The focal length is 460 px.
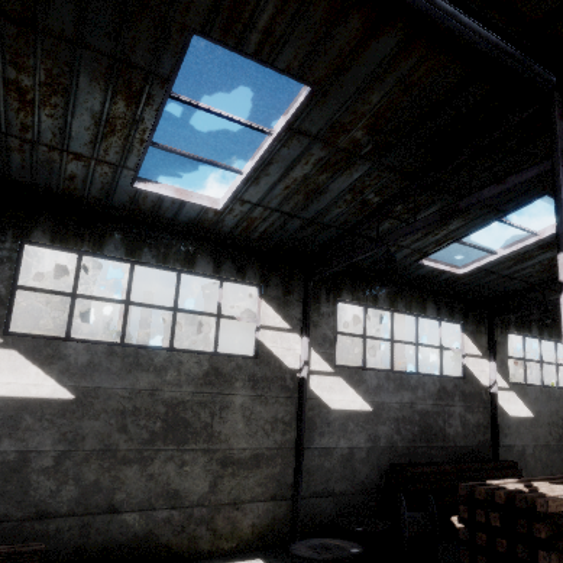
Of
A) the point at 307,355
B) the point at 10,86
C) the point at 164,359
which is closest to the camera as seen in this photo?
the point at 10,86

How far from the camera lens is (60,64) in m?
7.59

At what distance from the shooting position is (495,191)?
25.3ft

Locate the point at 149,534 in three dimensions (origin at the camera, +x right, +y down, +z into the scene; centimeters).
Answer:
(-290, 571, 1043)

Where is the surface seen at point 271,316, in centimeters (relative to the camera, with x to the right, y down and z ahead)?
(-21, 101, 1294)

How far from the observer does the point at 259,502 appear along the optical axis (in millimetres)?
11607

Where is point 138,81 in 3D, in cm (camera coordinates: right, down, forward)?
(-214, -304, 779)

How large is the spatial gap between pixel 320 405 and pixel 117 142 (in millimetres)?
8236

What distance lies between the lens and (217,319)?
12.3 metres

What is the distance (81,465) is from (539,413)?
1612cm

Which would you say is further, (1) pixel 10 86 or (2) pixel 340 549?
(2) pixel 340 549

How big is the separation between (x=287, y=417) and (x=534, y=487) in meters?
6.31

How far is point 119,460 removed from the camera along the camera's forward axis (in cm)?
1054

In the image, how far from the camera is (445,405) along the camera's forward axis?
1499cm

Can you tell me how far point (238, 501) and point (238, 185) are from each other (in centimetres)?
759

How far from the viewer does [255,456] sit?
11840mm

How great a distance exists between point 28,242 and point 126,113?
4.25 metres

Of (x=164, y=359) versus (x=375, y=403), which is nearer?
(x=164, y=359)

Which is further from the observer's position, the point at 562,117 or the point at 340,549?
the point at 340,549

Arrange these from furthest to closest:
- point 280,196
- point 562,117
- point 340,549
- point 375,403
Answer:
point 375,403 > point 280,196 > point 340,549 > point 562,117

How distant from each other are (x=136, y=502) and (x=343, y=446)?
5.60 metres

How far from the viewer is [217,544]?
10958 millimetres

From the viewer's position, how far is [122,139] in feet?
30.0
